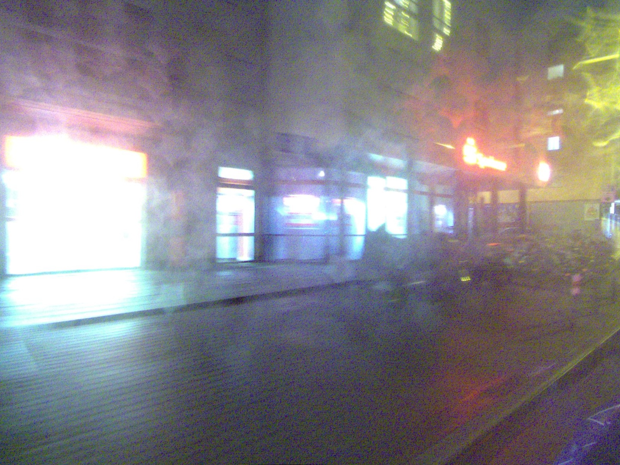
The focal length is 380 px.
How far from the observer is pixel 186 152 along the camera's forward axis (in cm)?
1051

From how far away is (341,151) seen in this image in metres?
9.82

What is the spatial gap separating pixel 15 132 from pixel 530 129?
19.7 meters

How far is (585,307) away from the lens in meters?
7.45

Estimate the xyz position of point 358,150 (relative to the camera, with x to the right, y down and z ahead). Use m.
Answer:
(1.37, -2.24, 11.05)

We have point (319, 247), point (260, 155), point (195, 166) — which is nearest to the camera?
point (195, 166)

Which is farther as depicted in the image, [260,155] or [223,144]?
[260,155]

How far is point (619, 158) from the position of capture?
29.7 metres

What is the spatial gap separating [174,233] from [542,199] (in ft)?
104

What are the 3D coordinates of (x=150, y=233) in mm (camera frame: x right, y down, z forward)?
(-4186, 30, 9901)

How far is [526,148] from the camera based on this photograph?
1806 centimetres

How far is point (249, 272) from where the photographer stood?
9444mm

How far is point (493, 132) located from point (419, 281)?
433 inches

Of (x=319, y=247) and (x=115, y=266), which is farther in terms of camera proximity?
(x=319, y=247)

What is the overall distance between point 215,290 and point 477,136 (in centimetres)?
1186

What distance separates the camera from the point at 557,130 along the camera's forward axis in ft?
103

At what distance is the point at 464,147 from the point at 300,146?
799cm

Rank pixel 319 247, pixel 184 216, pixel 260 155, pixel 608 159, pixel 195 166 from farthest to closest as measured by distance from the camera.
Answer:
1. pixel 608 159
2. pixel 319 247
3. pixel 260 155
4. pixel 195 166
5. pixel 184 216

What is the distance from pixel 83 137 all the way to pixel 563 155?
3382 cm

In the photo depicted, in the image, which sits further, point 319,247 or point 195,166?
point 319,247

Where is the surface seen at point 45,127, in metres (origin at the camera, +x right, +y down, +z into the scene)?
(-5.88, -2.24, 8.25)

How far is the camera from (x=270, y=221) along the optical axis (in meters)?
12.5

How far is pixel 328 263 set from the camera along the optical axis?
11821mm
